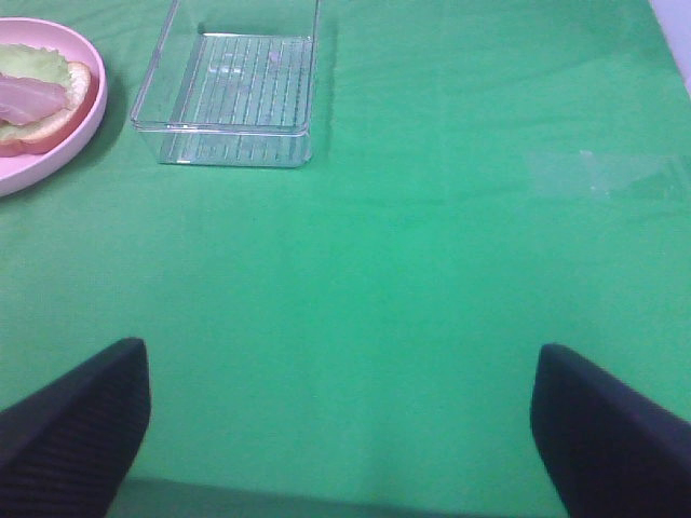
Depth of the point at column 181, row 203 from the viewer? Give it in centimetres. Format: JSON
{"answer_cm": 41.0}
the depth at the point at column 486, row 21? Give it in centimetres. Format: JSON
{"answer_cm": 54.0}
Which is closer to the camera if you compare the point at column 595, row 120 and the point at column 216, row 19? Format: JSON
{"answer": "point at column 595, row 120"}
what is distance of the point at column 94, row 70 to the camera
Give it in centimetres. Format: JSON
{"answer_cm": 46.0}
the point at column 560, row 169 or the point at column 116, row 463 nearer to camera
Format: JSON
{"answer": "point at column 116, row 463"}
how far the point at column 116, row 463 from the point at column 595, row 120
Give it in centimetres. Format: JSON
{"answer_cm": 46.1}
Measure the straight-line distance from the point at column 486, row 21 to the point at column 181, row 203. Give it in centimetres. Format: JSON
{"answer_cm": 35.0}
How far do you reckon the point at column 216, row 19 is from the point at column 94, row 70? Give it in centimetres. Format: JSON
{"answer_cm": 13.9}
